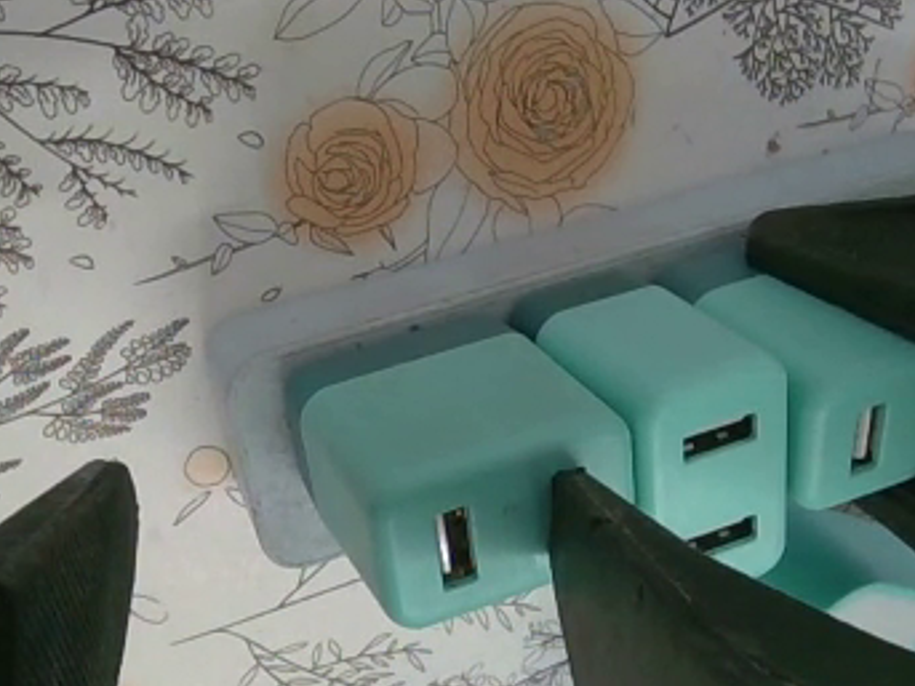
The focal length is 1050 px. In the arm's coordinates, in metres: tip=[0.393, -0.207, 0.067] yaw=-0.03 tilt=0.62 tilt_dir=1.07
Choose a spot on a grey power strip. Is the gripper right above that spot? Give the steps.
Grey power strip: at (265, 343)
Spot straight below the gripper: (337, 488)
Offset right in the picture ≈ 0.005 m (as if seen from straight overhead; perspective puts the point's pixel left of the landing spot)
Offset up in the picture ≈ 0.003 m
Picture right, in the arm's axes = (cos(yaw), sin(yaw)) = (cos(-0.03), sin(-0.03)) = (1.000, -0.030)
Picture up, in the arm's axes = (-sin(yaw), cos(yaw)) = (0.030, 1.000)
Move = offset right × picture right + offset up × picture up = 0.005 × (1.000, -0.030) + 0.003 × (0.030, 1.000) = (0.005, 0.003) m
Target = tip + move = (0.393, -0.207) + (0.005, 0.003) = (0.398, -0.204) m
Length of the move = √(0.005² + 0.003²) = 0.006 m
Lined up (within 0.02 m)? 0.006 < 0.02, so yes
